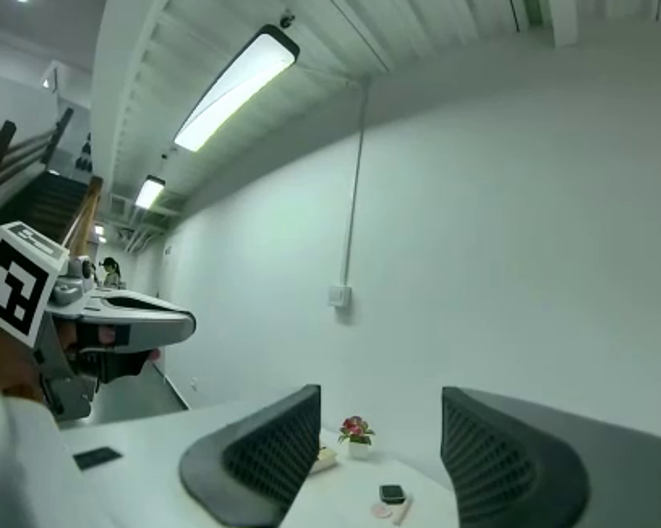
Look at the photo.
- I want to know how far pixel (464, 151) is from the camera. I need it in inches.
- Around 31.5 in
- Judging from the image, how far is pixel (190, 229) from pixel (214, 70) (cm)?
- Around 208.6 cm
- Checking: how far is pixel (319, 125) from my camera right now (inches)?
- Around 58.9 in
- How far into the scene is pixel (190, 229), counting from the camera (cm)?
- Around 298.4 cm
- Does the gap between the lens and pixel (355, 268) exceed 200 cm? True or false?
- False
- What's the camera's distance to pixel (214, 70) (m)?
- Around 1.341 m
